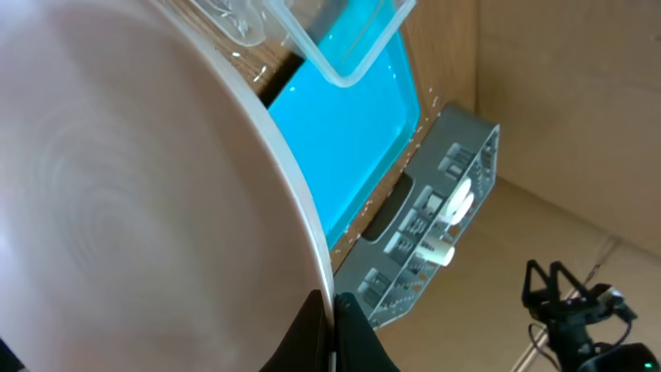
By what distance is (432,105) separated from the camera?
60.5 cm

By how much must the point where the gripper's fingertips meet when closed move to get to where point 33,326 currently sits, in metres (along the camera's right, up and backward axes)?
(-0.124, -0.025, -0.044)

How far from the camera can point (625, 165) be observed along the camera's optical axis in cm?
65.0

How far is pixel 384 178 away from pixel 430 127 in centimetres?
14.3

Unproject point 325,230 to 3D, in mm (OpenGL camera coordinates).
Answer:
(-9, -69, -530)

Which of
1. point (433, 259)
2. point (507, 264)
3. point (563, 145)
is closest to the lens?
point (563, 145)

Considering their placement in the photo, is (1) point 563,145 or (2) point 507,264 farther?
(2) point 507,264

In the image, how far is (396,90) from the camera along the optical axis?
462 millimetres

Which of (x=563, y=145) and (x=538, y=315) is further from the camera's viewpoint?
(x=563, y=145)

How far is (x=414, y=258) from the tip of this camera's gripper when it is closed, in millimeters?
891

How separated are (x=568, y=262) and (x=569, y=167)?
15.53 inches

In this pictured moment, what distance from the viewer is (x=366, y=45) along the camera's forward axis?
202mm

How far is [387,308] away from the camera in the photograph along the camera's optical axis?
863 millimetres

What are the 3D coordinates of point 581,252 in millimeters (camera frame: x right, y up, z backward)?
(760, -199, -1008)

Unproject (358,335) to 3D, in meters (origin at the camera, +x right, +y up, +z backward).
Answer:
(0.005, -0.029, -0.066)

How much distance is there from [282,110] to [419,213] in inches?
16.18

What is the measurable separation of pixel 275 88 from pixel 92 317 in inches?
8.57

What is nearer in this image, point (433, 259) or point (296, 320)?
point (296, 320)

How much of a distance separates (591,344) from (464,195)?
343 mm

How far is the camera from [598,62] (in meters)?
0.48

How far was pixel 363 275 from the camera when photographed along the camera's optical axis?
652mm

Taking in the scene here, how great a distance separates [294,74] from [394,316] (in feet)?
2.57

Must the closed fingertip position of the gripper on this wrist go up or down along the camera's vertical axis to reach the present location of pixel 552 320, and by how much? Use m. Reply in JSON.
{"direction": "down", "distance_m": 0.185}

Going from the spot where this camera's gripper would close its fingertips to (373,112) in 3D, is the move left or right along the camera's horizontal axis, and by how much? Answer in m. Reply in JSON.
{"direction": "right", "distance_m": 0.057}

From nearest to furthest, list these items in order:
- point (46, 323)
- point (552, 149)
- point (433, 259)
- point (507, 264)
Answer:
point (46, 323) < point (552, 149) < point (433, 259) < point (507, 264)

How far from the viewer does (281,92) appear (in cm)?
29.7

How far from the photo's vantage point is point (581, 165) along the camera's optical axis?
0.75 m
